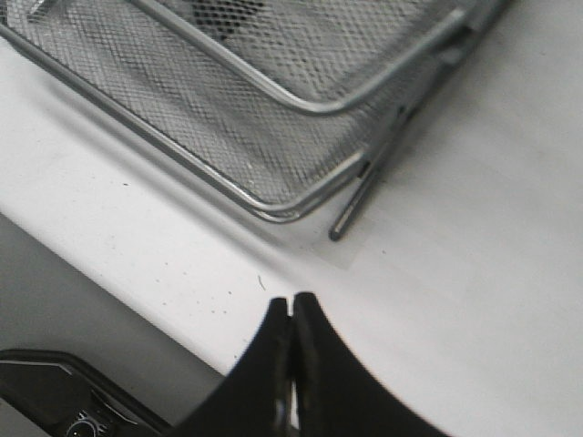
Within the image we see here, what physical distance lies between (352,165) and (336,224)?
6.7cm

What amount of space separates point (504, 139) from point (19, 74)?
14.30 inches

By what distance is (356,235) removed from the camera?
31.4 centimetres

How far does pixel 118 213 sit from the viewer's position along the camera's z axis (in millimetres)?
306

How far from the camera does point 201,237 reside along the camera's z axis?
30.6 centimetres

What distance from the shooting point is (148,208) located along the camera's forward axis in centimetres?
30.9

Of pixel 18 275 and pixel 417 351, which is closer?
pixel 417 351

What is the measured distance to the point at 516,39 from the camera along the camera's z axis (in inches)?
14.39

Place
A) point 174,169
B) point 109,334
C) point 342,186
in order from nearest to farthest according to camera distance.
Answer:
point 342,186 < point 174,169 < point 109,334

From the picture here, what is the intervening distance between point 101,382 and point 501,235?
0.872m

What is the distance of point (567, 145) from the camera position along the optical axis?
0.344 m

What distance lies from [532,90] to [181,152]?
27.5 centimetres

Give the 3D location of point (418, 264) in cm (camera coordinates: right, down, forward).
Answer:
(9.0, 3.9, 31.1)

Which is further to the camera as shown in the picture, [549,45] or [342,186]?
[549,45]

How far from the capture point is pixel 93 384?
891mm

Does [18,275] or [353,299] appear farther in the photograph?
[18,275]

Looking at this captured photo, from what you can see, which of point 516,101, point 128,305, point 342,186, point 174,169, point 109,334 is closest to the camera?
point 342,186

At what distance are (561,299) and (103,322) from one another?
3.114 ft

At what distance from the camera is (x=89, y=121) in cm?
32.3

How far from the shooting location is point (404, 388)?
0.948 ft

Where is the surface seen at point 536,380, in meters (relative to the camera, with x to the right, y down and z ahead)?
(0.162, 0.112, 0.295)

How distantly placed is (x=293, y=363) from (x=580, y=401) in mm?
296

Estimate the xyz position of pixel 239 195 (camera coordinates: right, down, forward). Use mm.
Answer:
(-30, -8, 270)
